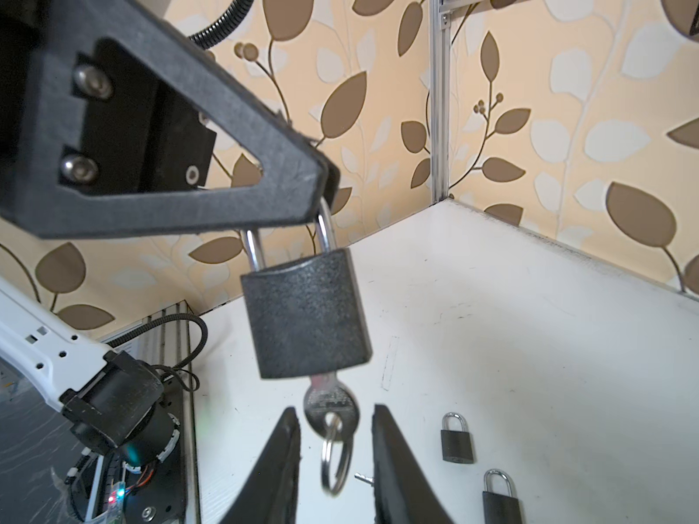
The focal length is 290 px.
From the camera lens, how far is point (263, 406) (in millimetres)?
427

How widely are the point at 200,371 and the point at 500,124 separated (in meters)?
0.753

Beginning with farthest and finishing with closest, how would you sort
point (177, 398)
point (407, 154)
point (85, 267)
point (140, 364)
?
point (407, 154)
point (85, 267)
point (177, 398)
point (140, 364)

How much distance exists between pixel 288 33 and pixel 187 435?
0.655 m

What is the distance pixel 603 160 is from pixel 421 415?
496 millimetres

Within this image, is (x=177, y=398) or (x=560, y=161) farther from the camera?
(x=560, y=161)

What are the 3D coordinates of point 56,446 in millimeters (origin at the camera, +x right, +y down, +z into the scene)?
(-434, 255, 420)

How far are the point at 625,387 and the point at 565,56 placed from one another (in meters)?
0.481

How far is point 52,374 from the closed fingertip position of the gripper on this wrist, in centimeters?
35.4

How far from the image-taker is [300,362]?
7.6cm

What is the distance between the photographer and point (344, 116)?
65.7 cm

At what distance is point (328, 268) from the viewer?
0.074 metres

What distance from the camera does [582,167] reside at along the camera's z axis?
0.539 meters

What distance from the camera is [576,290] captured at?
0.503 metres

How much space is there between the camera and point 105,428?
0.973 feet

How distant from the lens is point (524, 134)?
1.995 ft

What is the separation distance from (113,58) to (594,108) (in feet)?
2.129

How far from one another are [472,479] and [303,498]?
186mm

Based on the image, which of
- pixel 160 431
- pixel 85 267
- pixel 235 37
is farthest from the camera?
pixel 85 267

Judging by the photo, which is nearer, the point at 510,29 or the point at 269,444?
the point at 269,444

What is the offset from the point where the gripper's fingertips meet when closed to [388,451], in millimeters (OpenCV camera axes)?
(15, -4, -21)

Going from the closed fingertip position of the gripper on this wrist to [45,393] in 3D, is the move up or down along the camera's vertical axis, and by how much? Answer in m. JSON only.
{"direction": "down", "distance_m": 0.073}

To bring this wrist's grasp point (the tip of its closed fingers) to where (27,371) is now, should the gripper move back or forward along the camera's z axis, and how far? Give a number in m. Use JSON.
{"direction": "forward", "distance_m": 0.180}

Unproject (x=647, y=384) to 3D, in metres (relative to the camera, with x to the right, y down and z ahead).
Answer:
(0.357, 0.138, 0.373)

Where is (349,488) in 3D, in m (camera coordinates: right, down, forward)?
(-0.001, 0.238, 0.335)

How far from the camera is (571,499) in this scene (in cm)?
30.1
